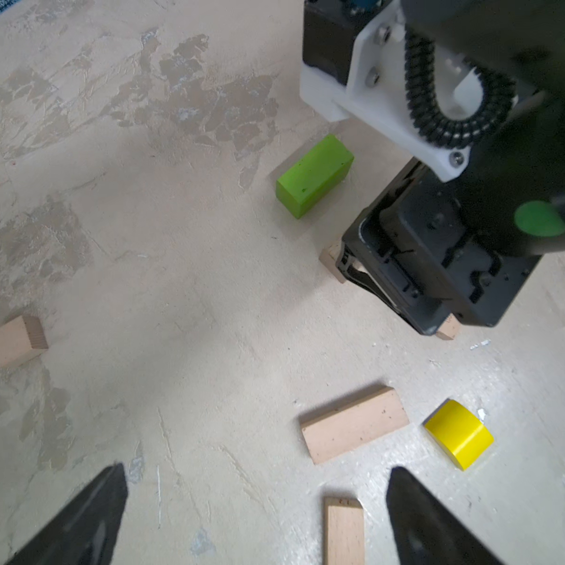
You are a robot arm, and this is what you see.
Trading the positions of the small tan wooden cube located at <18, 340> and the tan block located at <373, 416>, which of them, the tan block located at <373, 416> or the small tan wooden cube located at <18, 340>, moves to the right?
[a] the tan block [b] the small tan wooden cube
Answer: [b]
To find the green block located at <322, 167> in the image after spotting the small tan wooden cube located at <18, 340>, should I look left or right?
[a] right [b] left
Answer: [a]
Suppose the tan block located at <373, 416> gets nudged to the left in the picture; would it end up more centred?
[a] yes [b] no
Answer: [a]
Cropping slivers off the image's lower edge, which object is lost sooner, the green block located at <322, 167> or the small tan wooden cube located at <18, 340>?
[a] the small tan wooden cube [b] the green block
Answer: [a]
